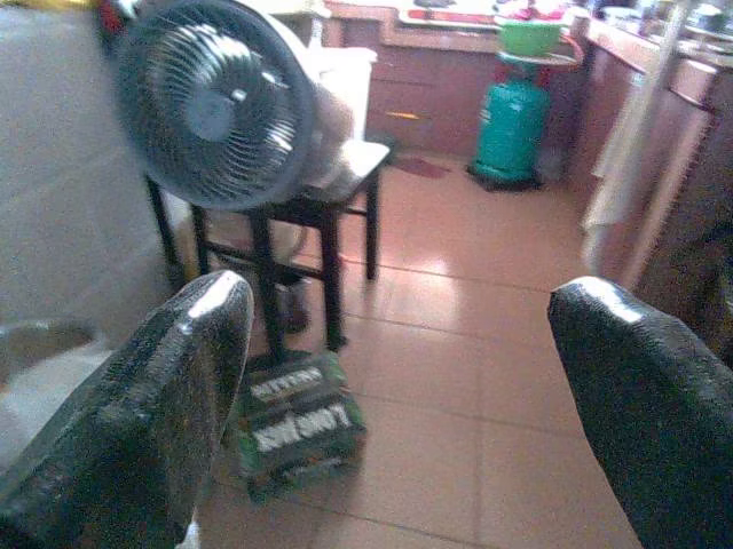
The distance between the camera and the surface at column 657, row 144 comes out to 1.110 m.
The surface at column 672, row 460 is at a depth of 0.065 m.
The depth of the surface at column 586, row 402 is 0.087 m.
In this photo, of the surface at column 560, row 334 and the surface at column 158, row 109, the one closer to the camera is the surface at column 560, row 334.
In camera coordinates, the surface at column 687, row 453 has a depth of 0.063 m.
